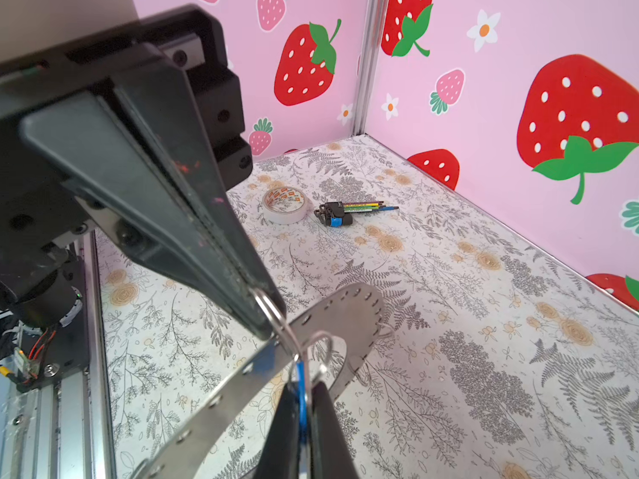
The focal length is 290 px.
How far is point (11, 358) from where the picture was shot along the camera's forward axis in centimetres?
33.3

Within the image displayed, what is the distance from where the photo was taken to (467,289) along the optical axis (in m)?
0.482

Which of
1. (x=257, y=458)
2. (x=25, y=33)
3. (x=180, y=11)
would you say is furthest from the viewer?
(x=257, y=458)

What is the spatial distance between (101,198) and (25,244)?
54 millimetres

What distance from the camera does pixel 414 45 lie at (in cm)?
68.3

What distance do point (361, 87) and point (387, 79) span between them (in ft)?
0.252

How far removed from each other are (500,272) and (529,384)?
184 mm

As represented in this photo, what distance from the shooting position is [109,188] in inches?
2.84

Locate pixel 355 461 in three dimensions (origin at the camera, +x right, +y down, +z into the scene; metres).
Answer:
(0.037, 0.219, 0.309)

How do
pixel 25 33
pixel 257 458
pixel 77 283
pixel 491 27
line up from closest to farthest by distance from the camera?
1. pixel 25 33
2. pixel 257 458
3. pixel 77 283
4. pixel 491 27

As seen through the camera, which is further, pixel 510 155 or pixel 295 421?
pixel 510 155

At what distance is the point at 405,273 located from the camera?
1.623 ft

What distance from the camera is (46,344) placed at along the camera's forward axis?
0.349 metres

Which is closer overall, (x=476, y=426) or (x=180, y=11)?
(x=180, y=11)

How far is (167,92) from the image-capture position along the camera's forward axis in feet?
0.275

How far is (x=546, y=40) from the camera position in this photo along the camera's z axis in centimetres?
49.1

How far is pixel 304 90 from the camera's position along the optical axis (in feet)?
2.452

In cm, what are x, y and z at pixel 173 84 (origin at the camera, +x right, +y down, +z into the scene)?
(-4.5, -4.4, 8.5)

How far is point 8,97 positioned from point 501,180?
0.715 meters

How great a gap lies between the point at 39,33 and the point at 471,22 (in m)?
0.711

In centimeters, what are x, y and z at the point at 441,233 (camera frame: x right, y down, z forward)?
(23.5, -1.2, 57.5)

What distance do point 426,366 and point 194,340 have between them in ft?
1.014

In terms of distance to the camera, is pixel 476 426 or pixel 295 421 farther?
pixel 476 426
